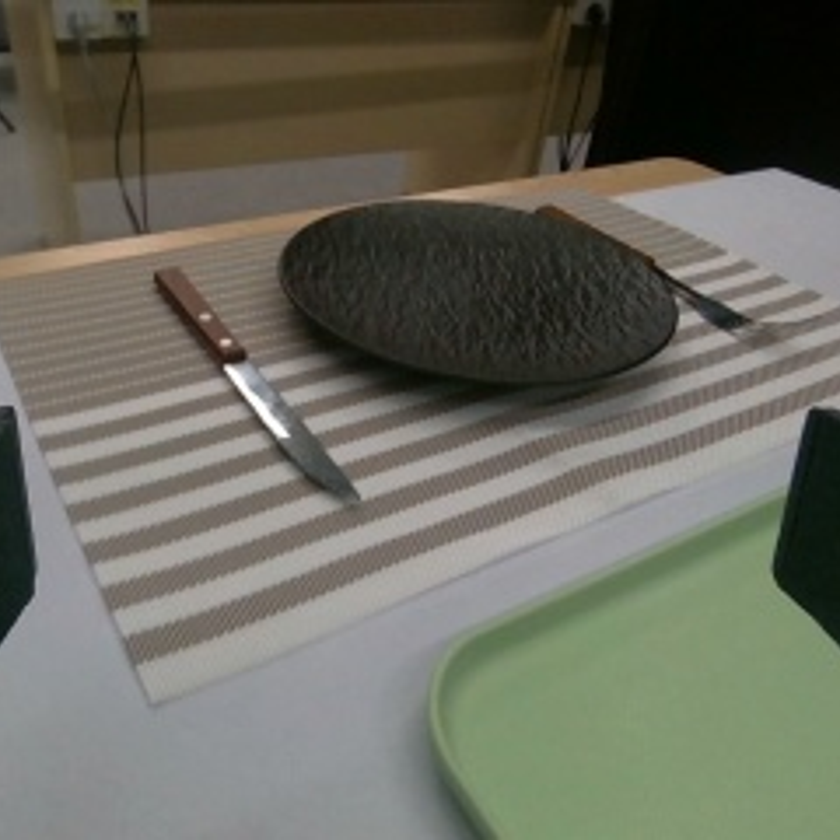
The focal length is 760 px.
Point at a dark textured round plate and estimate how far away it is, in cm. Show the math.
Position in the image: (484, 292)
Endpoints: (280, 264), (672, 320)
Span in the image = sqrt((672 - 280)^2 + (320 - 264)^2) = 396 px
Real span: about 20.2 cm
Distance from the camera = focal length * real span / span in the image = 760 * 20.2 / 396 = 38.8 cm
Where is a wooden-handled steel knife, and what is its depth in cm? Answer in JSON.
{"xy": [292, 435], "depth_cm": 31.8}
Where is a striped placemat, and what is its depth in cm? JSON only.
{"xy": [236, 565], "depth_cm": 26.3}
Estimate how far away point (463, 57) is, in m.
1.798
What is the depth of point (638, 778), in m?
0.206
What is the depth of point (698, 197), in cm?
60.0
